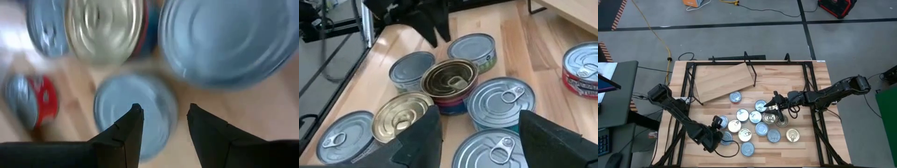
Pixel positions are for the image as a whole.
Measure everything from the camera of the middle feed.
Looking through the gripper camera, what's the vertical distance between the gripper's aim line and the silver pull-tab tin near (494, 156) in centimetres? Positive means down. 10.1
What is the forward (approach-axis) distance from the jaw tips to the dark-gold-lidded tin near (451, 81) in centimetres? 21.1
How far ahead of the fingertips is the silver pull-tab tin near (494, 156), measured along the gripper's pointing direction in centimetres? 9.8
Tell me which way, left or right, the TCP should go for the silver pull-tab tin near (494, 156). right
Is the dark-gold-lidded tin near (451, 81) located at the right of the gripper, in this picture? Write 1 for yes and 0 for no. 0
